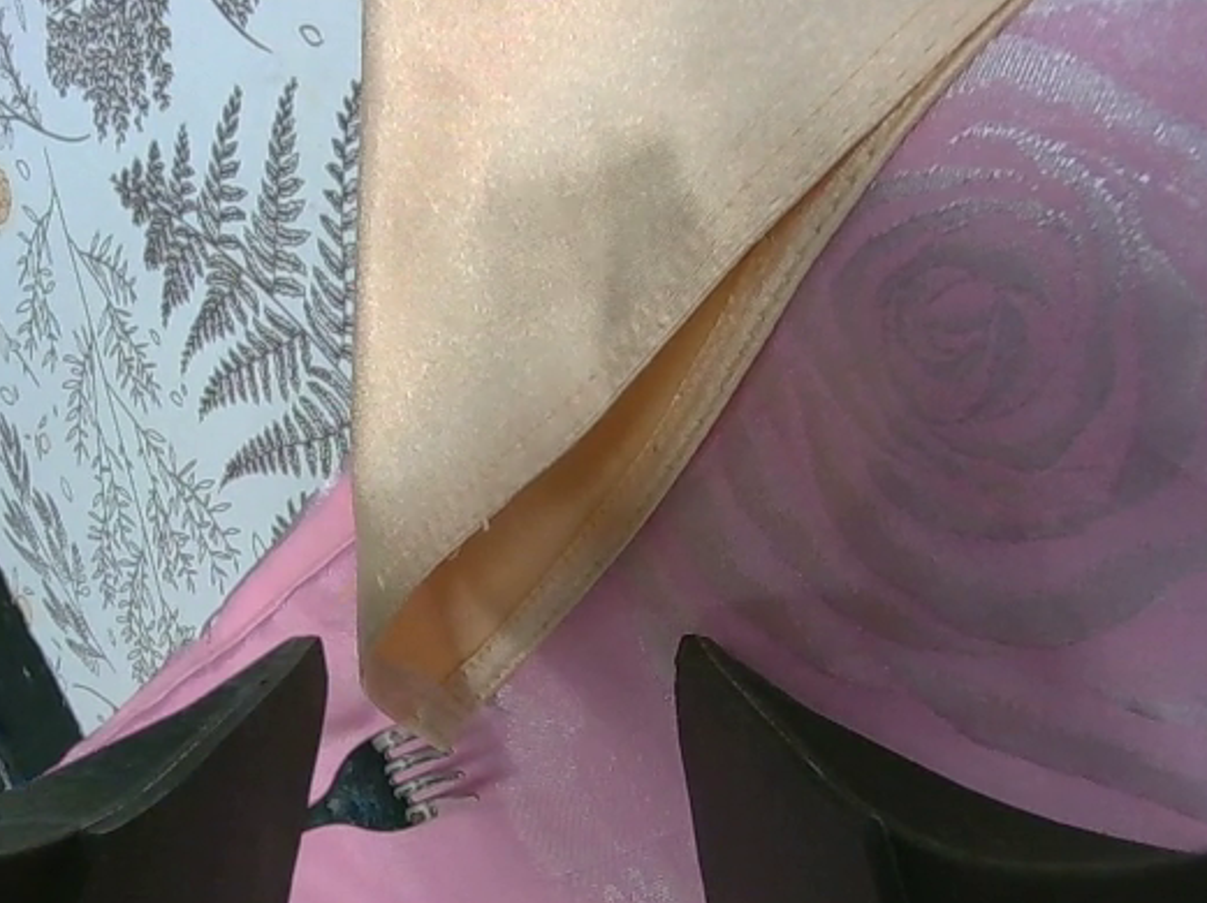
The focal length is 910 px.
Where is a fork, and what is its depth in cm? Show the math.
Location: (378, 790)
Opposite edges: (357, 747), (399, 829)
Span in the image = √((399 − 357)² + (829 − 747)²) = 92 px
Actual span ≈ 2.1 cm
Distance from the camera = focal length × actual span ÷ span in the image = 910 × 2.1 ÷ 92 = 20.8 cm
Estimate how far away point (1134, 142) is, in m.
0.088
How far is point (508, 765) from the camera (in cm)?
18.4
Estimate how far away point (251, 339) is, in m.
0.212
